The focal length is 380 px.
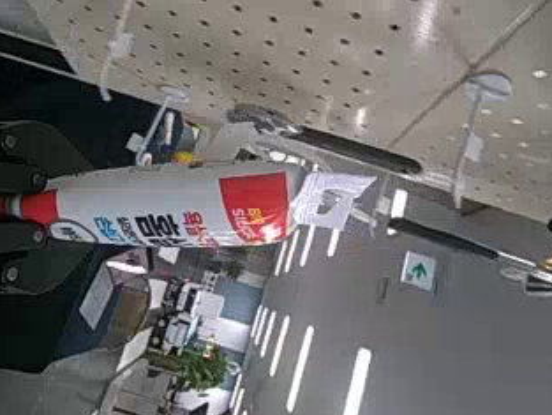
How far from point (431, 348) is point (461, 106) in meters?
2.408

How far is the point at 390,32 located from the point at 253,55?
4.93 inches

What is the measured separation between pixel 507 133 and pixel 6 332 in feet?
5.219

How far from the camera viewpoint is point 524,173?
0.427 metres

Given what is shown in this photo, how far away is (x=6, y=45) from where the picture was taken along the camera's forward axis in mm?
486

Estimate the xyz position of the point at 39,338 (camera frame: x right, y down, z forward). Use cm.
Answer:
(-84.7, 47.0, 131.8)

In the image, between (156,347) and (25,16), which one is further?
(156,347)

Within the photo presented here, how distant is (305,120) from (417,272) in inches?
103.67

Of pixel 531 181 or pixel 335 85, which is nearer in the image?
pixel 335 85

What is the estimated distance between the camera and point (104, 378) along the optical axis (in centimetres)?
510.7

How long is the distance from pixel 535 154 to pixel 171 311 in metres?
6.716

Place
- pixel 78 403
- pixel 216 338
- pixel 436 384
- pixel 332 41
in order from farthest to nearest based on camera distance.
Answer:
pixel 216 338
pixel 78 403
pixel 436 384
pixel 332 41

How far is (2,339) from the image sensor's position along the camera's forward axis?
1298 mm

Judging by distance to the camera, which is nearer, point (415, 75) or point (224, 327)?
point (415, 75)

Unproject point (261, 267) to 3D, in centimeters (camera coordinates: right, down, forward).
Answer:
(-24.2, 100.7, 639.6)

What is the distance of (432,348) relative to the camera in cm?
237.6

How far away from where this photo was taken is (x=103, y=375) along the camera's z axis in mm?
5055

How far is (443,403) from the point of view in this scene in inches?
82.44

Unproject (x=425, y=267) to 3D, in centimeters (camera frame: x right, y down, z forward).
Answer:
(107.5, 43.4, 279.3)

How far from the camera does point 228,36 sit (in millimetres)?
336

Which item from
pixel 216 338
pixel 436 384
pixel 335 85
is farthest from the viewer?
pixel 216 338

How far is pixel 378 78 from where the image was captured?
0.337m

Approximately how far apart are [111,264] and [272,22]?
61.98 inches
